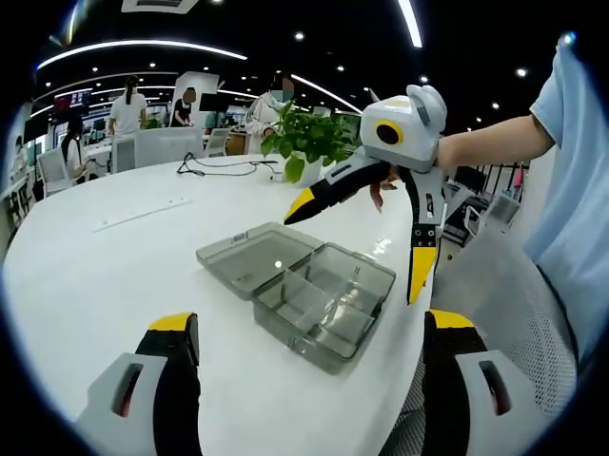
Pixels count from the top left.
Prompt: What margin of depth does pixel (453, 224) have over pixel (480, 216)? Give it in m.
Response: About 0.895 metres

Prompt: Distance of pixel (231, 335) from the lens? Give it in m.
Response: About 0.180 metres

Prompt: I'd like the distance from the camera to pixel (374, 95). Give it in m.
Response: About 1.708 metres

